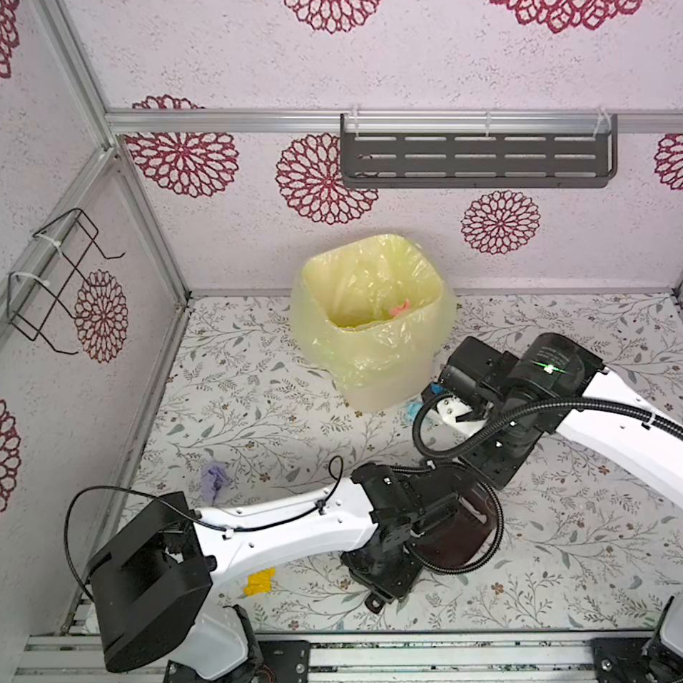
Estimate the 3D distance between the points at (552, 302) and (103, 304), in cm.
92.6
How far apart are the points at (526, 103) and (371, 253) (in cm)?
38.2
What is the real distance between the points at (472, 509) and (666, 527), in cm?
35.4
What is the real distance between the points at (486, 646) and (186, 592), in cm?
54.6
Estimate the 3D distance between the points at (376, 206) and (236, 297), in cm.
39.3
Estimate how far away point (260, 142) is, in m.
0.99
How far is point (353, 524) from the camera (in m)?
0.53
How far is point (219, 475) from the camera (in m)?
0.93
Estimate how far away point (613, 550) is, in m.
0.87
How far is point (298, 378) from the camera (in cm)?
108.0
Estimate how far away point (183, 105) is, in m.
0.93
